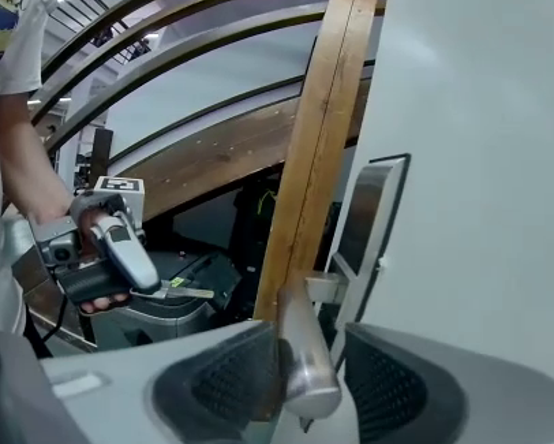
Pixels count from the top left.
Input: Looking at this photo, is the spot at pixel (239, 145) or the spot at pixel (210, 111) farther from where the picture was taken? Format: JSON
Output: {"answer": "spot at pixel (210, 111)"}
Input: Is the handle seen at (306, 358) farther from the camera than the spot at pixel (329, 36)? Format: JSON
Output: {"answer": false}
Input: Compute the depth of the spot at pixel (296, 73) in camera coordinates. Answer in inches. Format: JSON
Output: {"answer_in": 67.6}
Input: Along the viewing direction, how far away is the spot at pixel (182, 112) (inches)? Format: JSON
Output: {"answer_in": 69.4}
